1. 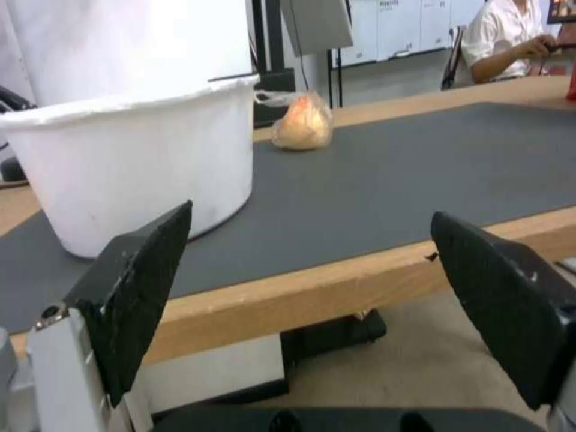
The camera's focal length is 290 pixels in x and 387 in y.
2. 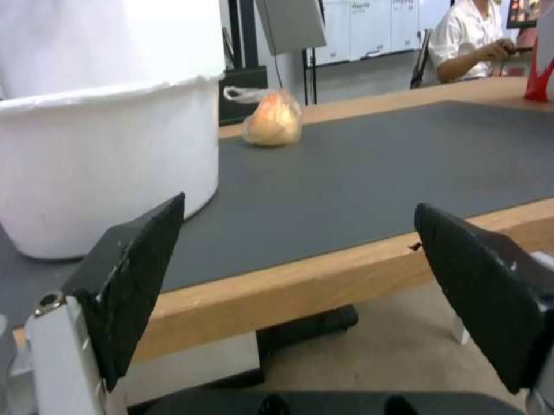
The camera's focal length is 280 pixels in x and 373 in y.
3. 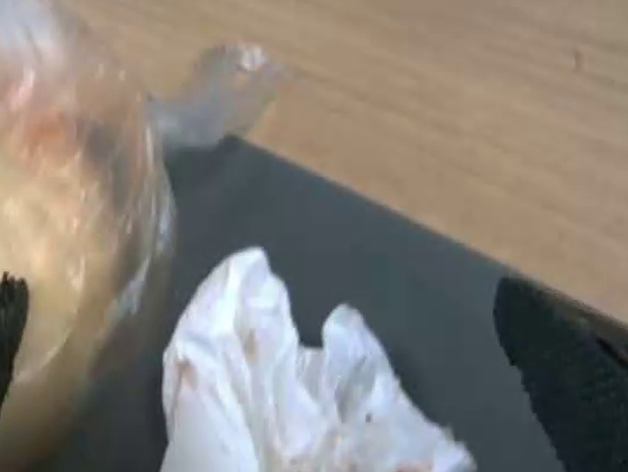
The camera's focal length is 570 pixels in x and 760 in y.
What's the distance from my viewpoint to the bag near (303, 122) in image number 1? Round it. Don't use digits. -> Forty-three centimetres
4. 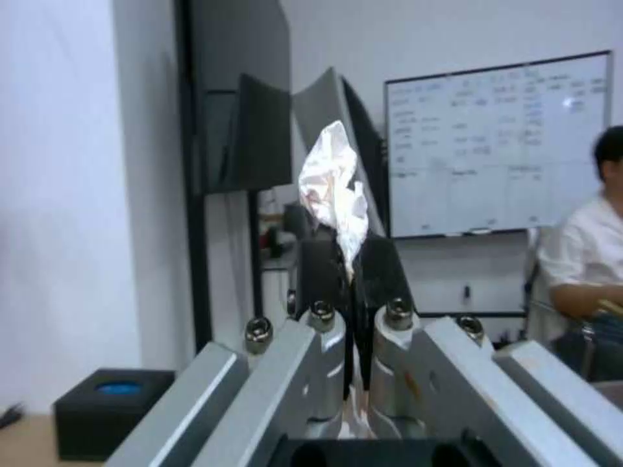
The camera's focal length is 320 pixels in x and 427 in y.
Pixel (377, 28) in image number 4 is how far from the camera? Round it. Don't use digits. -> Two hundred sixty-six centimetres
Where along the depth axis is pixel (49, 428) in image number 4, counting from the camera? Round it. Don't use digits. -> Seventy-four centimetres
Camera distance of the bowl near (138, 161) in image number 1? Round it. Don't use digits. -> Twenty centimetres
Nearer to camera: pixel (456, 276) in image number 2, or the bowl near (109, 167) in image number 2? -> Pixel (456, 276) in image number 2
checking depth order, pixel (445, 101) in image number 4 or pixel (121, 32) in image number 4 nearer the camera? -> Pixel (121, 32) in image number 4
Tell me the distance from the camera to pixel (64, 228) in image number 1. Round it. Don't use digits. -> Twenty-four centimetres
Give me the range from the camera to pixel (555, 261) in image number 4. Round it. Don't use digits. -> One hundred fifty-eight centimetres
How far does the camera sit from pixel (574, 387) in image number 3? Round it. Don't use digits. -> Eleven centimetres
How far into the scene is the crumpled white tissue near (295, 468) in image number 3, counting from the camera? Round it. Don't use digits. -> Ten centimetres
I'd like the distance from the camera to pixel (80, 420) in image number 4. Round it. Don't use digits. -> Sixty centimetres
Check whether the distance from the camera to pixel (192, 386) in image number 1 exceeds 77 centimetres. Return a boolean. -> True
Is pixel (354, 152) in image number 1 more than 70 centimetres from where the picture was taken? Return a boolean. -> False
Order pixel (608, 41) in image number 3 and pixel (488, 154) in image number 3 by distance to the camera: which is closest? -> Pixel (488, 154) in image number 3
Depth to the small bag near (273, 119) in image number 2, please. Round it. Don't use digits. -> Forty-two centimetres
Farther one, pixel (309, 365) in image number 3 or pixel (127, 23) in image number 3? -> Pixel (127, 23) in image number 3
